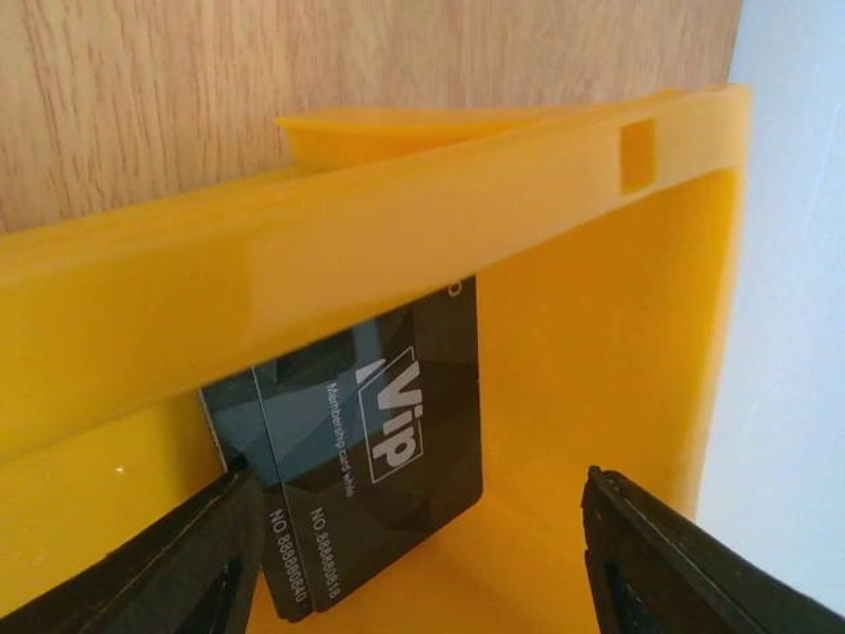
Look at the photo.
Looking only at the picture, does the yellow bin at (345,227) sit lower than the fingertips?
No.
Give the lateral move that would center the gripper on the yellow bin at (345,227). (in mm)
That's 6 mm to the left.
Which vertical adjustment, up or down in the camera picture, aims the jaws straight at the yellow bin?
Should be up.
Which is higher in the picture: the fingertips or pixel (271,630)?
The fingertips are higher in the picture.
